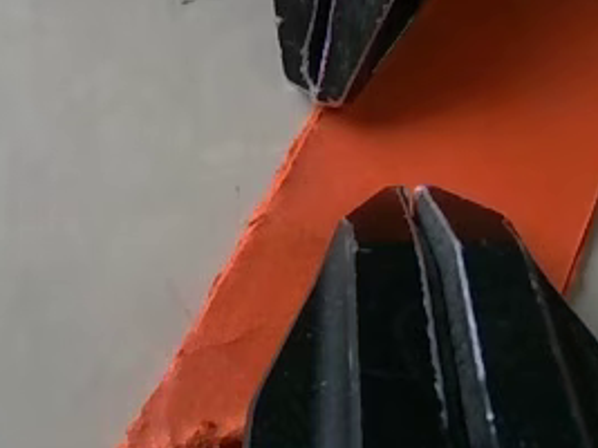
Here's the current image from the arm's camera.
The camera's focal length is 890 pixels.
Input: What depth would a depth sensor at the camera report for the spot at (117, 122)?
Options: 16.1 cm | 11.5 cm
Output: 11.5 cm
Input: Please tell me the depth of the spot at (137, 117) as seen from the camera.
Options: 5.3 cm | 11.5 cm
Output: 11.5 cm
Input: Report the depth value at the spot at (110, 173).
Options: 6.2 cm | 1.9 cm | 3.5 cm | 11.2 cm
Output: 11.2 cm
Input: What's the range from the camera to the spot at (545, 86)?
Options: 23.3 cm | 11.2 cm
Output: 11.2 cm
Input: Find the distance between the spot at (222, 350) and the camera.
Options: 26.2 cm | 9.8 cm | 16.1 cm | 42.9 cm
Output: 9.8 cm
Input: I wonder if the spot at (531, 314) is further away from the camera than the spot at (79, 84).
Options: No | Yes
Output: No
